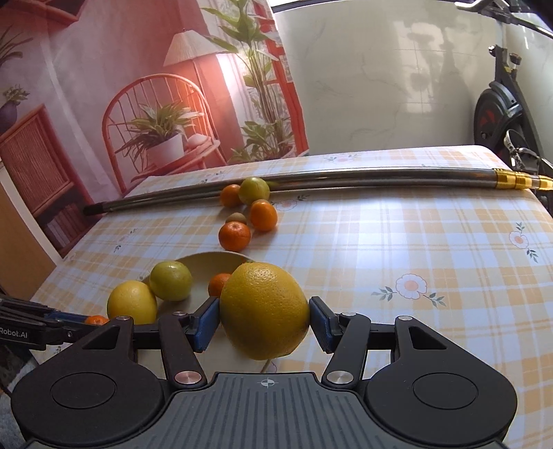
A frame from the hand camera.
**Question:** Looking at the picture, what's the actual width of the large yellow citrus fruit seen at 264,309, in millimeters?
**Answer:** 45mm

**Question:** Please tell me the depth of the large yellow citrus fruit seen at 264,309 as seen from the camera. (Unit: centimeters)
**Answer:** 12cm

